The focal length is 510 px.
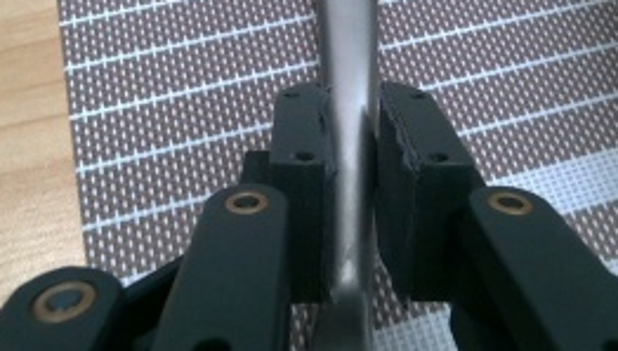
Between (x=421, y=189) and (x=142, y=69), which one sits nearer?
(x=421, y=189)

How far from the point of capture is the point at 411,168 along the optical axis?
0.08 meters

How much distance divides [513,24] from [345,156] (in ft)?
0.20

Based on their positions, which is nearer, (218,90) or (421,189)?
(421,189)

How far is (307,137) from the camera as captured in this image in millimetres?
83

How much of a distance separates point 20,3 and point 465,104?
111 millimetres

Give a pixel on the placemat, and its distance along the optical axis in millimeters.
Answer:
[171,29], 122 millimeters

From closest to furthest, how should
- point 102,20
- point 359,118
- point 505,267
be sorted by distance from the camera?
point 505,267, point 359,118, point 102,20

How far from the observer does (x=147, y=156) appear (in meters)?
0.11

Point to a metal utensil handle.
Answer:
(343, 29)

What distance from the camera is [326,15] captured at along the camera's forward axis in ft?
0.35

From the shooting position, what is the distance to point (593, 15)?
0.13 m

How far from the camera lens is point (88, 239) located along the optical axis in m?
0.11

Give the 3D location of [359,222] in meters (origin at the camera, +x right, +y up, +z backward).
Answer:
(0.009, -0.009, -0.096)

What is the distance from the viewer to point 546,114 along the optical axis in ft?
0.39

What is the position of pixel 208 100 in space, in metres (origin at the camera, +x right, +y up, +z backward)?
(-0.023, 0.017, -0.117)

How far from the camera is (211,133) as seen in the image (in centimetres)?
11.5

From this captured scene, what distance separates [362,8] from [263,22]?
29 millimetres
